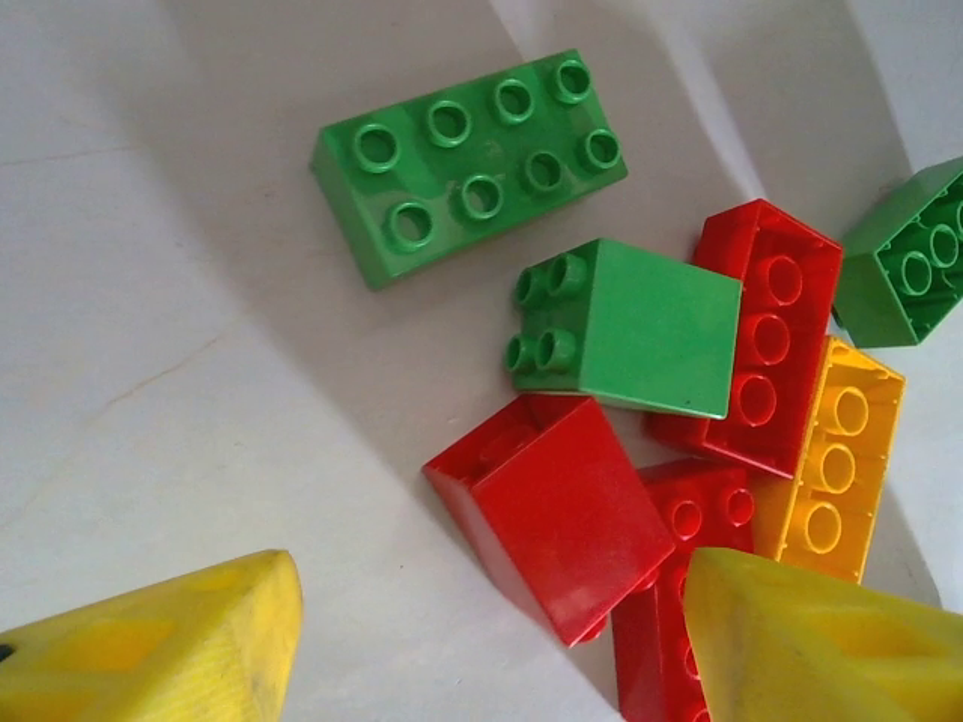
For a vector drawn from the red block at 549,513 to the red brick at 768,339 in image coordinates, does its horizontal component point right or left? right
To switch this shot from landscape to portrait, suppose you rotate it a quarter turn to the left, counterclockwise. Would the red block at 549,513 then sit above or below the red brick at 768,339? below
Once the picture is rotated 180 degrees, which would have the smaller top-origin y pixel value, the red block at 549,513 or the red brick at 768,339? the red block
